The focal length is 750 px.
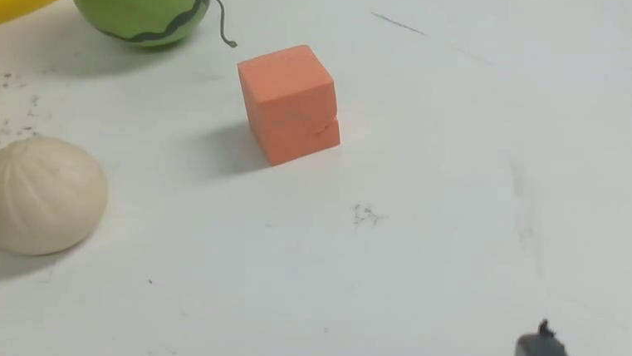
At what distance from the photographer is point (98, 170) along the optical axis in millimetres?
318

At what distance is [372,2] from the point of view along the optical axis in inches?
17.67

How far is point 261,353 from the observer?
0.875 feet

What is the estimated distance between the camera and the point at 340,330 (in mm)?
271

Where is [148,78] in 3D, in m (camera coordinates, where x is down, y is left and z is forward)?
(-0.054, 0.091, 0.412)

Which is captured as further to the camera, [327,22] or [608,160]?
[327,22]

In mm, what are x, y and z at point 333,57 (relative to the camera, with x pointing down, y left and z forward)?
(-65, -9, 408)

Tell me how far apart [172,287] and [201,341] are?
0.102 ft

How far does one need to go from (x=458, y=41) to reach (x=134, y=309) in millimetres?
227

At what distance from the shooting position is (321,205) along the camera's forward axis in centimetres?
32.2

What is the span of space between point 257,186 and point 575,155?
0.141 metres

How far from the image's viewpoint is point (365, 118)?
1.198 ft

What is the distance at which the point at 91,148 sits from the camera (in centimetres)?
36.9

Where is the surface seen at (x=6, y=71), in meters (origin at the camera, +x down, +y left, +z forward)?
(-0.060, 0.174, 0.430)

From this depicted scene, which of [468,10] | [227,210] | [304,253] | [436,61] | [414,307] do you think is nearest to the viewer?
[414,307]

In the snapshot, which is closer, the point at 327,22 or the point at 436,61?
the point at 436,61

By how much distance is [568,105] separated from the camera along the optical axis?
14.04 inches

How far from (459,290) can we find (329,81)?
0.108 m

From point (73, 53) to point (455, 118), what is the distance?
8.82 inches

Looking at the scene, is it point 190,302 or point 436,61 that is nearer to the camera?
point 190,302

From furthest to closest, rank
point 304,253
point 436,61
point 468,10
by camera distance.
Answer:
1. point 468,10
2. point 436,61
3. point 304,253

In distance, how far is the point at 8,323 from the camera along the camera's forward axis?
0.291m

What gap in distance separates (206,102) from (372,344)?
0.574 ft
